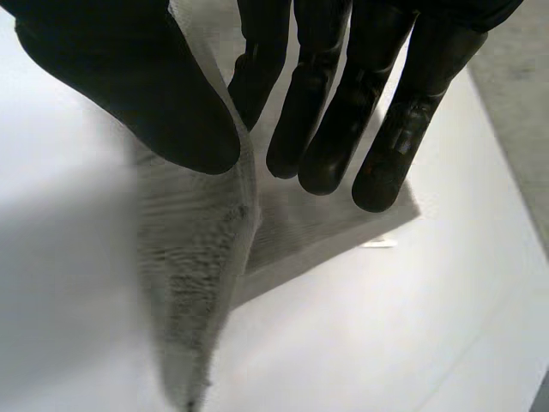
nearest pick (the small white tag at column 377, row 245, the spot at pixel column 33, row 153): the spot at pixel column 33, row 153
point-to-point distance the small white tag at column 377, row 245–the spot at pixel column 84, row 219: 25 cm
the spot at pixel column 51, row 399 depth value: 15 cm
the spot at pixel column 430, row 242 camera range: 39 cm
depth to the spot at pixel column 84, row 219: 17 cm
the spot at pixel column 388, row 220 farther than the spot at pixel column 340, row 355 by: 8 cm
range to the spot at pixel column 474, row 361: 38 cm
